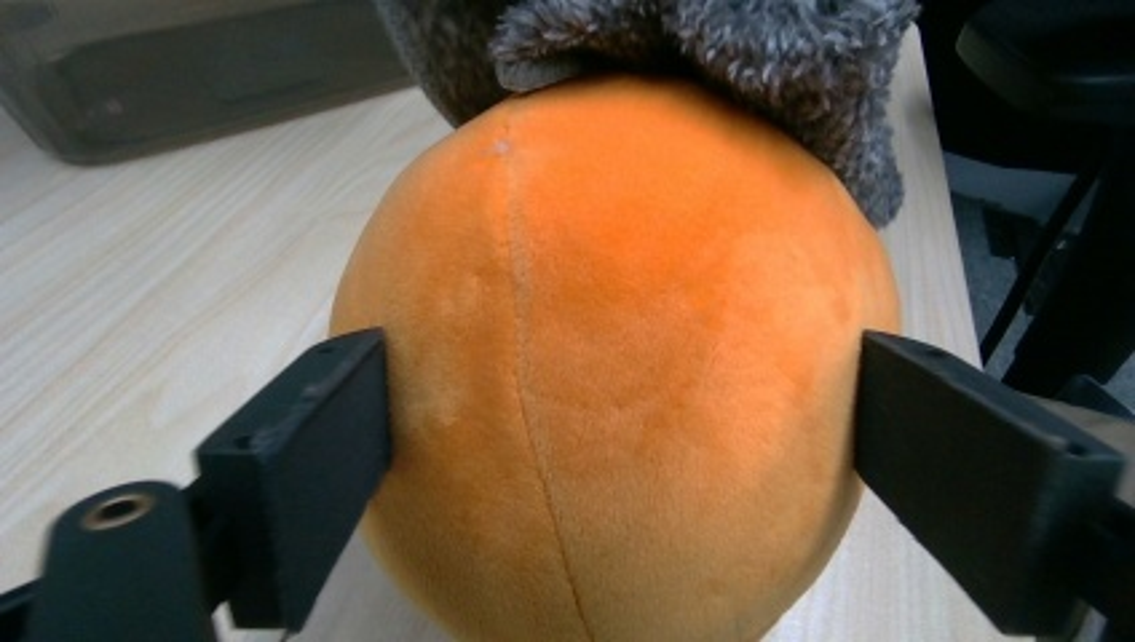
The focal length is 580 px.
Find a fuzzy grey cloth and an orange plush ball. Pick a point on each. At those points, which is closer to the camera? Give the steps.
Fuzzy grey cloth: pixel (799, 57), depth ≈ 9.4 cm
Orange plush ball: pixel (619, 279), depth ≈ 7.4 cm
Depths: 7.4 < 9.4
Closer to the camera: orange plush ball
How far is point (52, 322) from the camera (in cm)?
19.4
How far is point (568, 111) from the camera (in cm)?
8.3
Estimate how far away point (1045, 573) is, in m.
0.062
